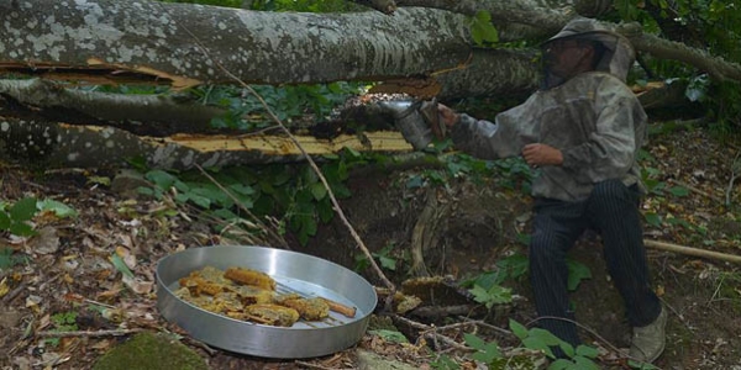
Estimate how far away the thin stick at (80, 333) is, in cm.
282.0
